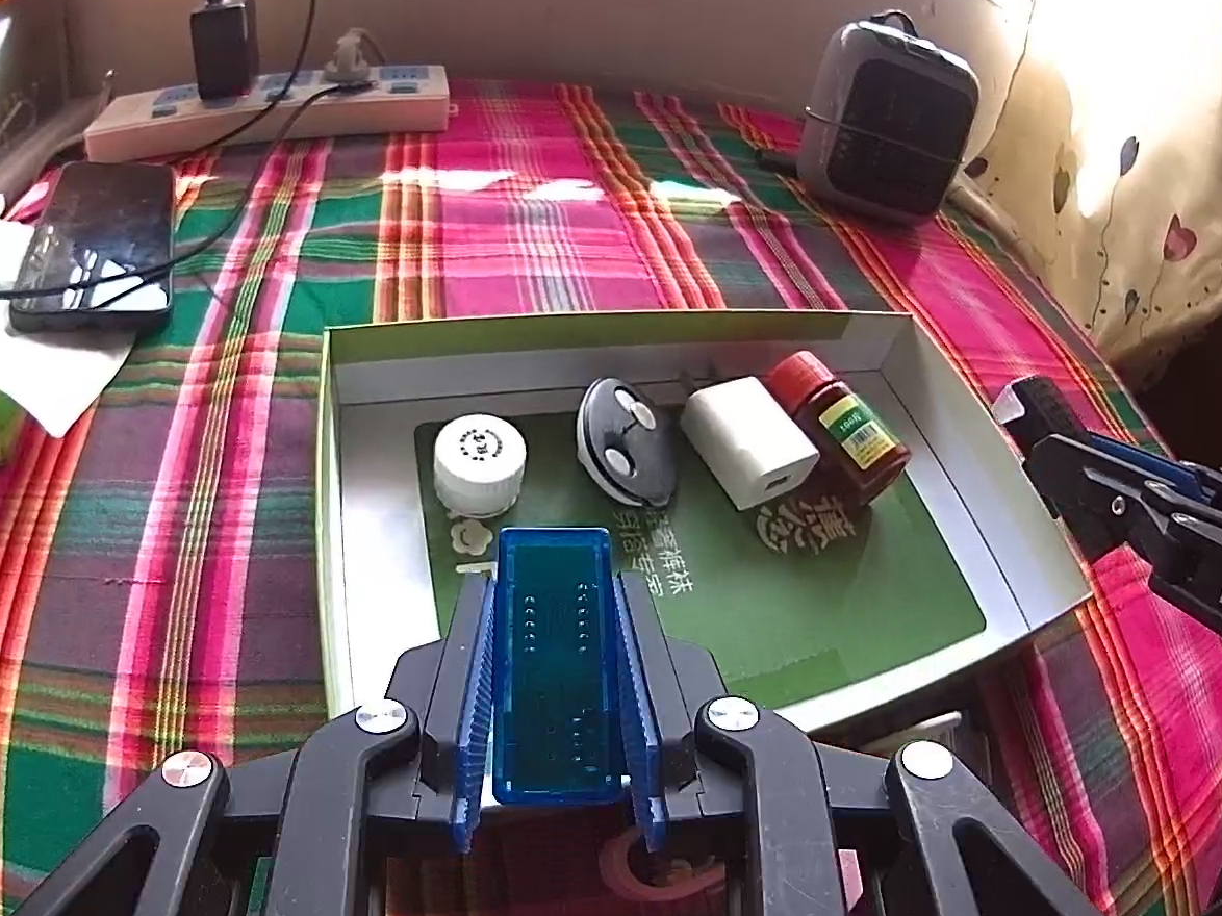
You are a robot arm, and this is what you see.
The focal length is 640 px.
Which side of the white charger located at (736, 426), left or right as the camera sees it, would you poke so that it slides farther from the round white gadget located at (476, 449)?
Left
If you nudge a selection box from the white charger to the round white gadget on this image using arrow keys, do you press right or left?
Left
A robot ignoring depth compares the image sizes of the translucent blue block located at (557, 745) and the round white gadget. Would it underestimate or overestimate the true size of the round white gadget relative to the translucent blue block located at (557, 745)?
Underestimate
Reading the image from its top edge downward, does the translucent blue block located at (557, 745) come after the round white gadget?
Yes
